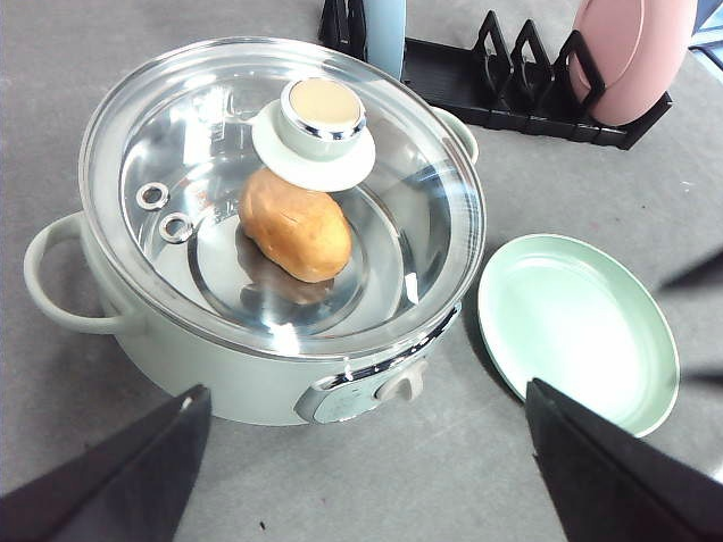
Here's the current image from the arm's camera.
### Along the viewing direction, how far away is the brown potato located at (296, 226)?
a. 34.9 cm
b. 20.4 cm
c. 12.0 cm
a.

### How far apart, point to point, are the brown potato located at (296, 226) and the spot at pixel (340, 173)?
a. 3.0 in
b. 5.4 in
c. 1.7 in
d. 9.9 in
a.

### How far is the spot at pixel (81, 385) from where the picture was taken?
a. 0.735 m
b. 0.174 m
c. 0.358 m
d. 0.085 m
c.

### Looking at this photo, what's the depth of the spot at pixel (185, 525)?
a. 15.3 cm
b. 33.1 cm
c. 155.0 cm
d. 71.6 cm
b.

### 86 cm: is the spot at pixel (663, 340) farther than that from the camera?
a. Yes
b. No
b.

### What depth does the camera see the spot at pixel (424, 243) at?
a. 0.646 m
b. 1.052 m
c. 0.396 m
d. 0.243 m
c.

